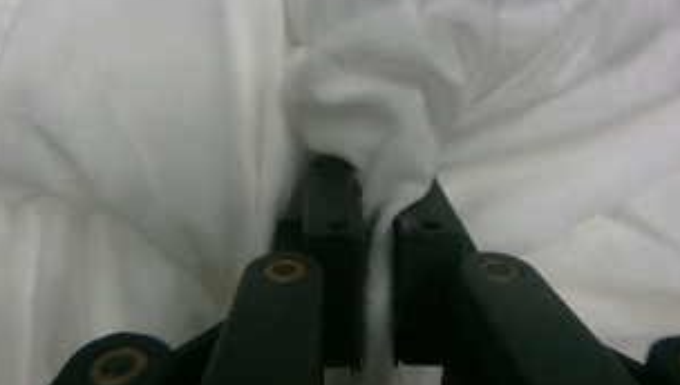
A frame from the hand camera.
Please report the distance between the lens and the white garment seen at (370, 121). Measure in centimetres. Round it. 11cm.
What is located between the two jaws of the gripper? A fold of white fabric
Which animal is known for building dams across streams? The beaver
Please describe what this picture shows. A black robotic gripper is pinching a fold of crumpled white fabric.
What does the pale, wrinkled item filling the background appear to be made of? It appears to be made of soft cloth.
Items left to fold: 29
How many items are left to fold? There are 29 items left to fold.
